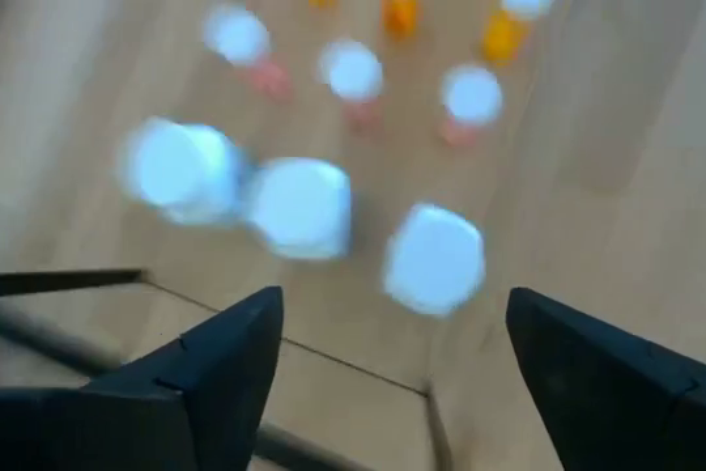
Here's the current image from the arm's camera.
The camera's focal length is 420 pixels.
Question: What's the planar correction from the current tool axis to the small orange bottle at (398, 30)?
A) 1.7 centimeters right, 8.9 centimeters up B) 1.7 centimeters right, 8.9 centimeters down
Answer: A

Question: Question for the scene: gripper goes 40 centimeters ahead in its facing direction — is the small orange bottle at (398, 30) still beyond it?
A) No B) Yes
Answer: A

